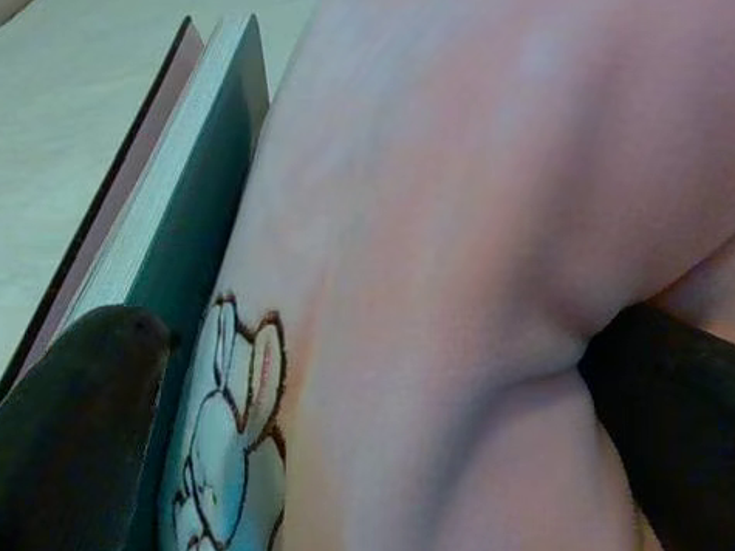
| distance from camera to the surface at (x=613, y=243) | 81 mm |
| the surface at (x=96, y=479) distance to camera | 72 mm |
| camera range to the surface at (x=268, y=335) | 119 mm |
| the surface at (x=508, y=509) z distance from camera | 76 mm |
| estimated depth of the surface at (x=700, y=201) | 81 mm |
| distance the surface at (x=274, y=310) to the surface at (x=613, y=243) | 64 mm |
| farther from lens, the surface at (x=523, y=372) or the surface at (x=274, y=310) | the surface at (x=274, y=310) |
